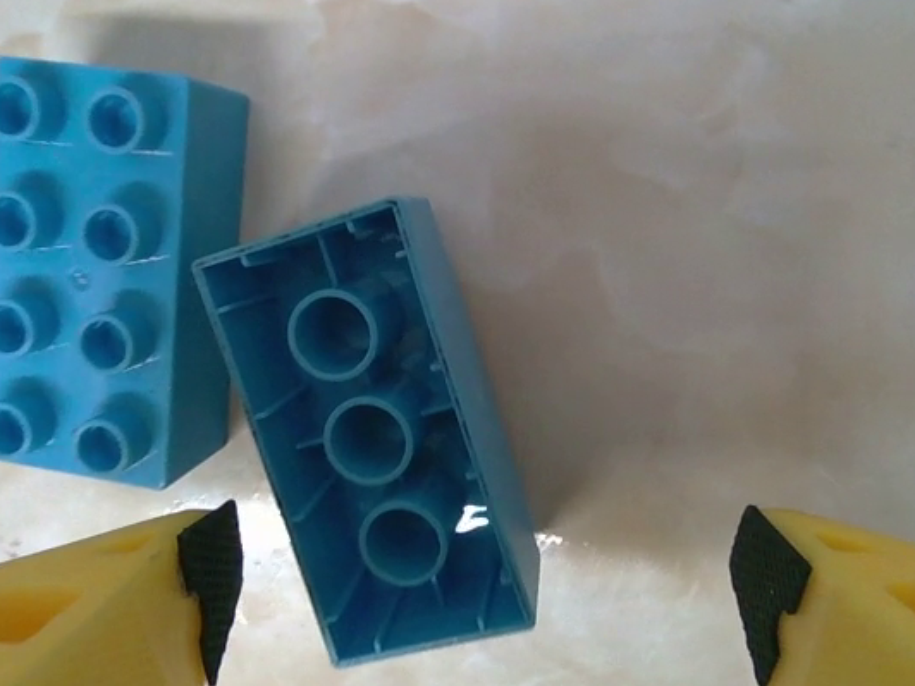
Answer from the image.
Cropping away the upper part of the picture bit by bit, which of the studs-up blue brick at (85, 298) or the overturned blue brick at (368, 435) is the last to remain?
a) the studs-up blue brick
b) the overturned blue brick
b)
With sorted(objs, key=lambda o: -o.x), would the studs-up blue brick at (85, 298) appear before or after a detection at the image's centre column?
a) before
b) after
b)
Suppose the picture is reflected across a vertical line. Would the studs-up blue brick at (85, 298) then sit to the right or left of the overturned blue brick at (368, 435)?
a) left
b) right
b)
